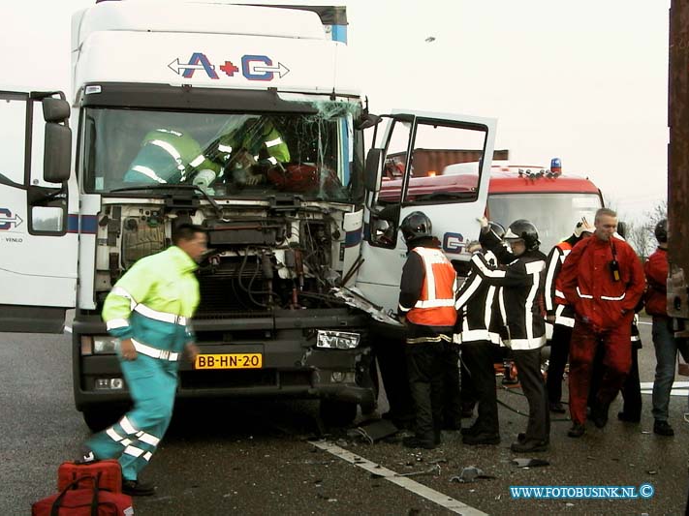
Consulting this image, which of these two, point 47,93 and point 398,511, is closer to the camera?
point 398,511

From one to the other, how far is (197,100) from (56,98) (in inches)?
42.5

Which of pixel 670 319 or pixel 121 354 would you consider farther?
pixel 670 319

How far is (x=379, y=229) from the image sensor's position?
379 inches

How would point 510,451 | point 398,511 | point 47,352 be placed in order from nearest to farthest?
point 398,511, point 510,451, point 47,352

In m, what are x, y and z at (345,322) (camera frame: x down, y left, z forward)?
(0.51, -0.01, 8.59)

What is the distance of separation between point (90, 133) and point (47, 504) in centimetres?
385

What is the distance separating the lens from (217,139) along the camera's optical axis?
876cm

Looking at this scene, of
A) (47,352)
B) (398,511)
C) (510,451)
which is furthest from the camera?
(47,352)

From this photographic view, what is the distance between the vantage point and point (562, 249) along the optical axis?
35.1 feet

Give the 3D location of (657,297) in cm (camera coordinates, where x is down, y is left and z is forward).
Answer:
(33, -263, 918)

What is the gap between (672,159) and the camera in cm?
514

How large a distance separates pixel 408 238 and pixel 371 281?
80 centimetres

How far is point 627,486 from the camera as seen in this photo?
7.21m

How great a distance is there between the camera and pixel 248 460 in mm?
8062

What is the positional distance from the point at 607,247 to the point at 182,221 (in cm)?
347

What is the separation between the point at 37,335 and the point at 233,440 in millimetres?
9778

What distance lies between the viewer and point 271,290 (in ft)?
28.5

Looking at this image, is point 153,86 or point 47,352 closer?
point 153,86

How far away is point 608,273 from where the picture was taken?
29.5 ft

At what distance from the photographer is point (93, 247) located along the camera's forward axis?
8.51 metres

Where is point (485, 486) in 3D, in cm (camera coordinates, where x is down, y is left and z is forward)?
(151, -93, 721)

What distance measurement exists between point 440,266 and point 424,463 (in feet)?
5.33
